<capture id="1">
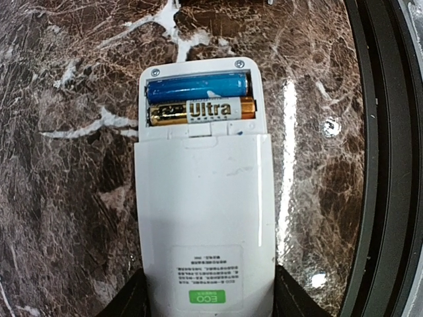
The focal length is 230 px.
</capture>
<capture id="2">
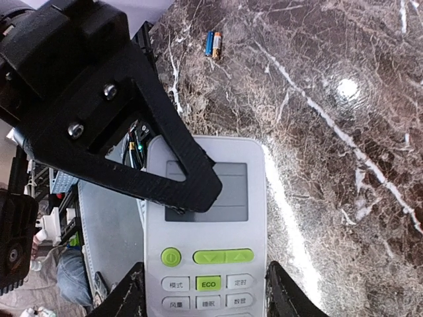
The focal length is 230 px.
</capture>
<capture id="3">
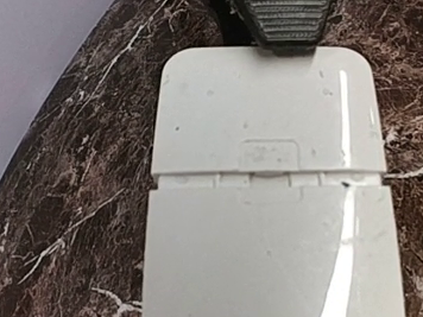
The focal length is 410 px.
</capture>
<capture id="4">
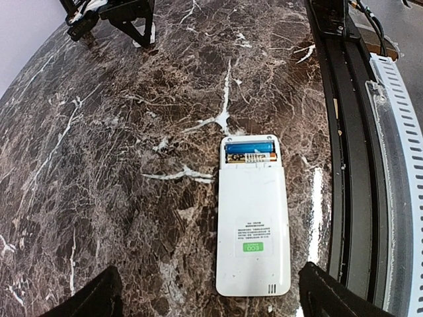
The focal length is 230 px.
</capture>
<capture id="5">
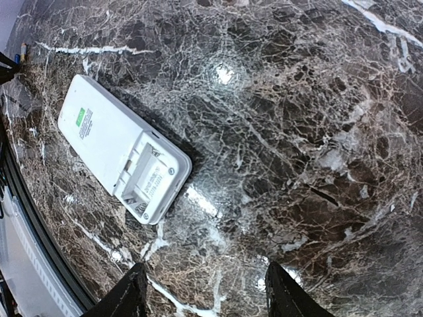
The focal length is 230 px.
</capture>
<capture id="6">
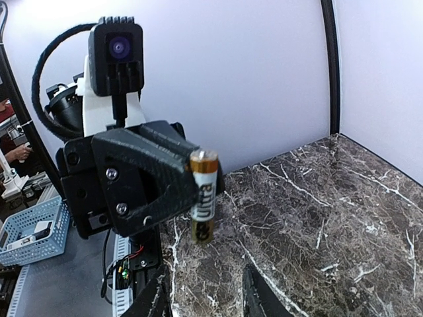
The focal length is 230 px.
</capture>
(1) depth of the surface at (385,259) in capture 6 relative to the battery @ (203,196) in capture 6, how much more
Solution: 240 mm behind.
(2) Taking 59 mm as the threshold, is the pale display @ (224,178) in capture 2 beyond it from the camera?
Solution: Yes
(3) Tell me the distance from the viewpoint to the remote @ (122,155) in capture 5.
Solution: 141 mm.
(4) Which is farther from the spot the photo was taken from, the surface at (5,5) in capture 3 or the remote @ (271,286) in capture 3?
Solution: The more distant is the surface at (5,5) in capture 3.
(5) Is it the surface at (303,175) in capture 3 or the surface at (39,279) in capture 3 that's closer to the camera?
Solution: The surface at (303,175) in capture 3 is nearer the lens.
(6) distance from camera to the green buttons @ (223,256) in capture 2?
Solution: 90 mm, roughly.
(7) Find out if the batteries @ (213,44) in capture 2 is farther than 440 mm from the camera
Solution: No
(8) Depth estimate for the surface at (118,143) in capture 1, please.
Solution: Depth: 105 mm.
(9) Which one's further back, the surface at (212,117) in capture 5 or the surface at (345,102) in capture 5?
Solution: The more distant is the surface at (212,117) in capture 5.
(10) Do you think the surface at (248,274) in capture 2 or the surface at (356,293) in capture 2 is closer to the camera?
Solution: The surface at (248,274) in capture 2 is in front.
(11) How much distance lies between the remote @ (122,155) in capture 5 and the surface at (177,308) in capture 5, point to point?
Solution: 122 mm
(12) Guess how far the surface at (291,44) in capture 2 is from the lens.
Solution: Close to 217 mm.
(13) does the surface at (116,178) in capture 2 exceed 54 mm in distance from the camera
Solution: Yes
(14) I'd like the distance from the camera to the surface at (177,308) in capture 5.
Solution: Roughly 148 mm.
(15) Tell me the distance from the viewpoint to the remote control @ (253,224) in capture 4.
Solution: I'd estimate 162 mm.
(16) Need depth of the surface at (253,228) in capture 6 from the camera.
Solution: It's about 505 mm away.
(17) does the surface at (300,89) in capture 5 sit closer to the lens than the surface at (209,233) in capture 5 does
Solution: Yes
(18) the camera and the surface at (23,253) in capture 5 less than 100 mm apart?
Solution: No
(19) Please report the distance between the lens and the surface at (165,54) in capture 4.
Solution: It's about 310 mm away.
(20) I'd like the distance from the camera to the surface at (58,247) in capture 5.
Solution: Its depth is about 223 mm.
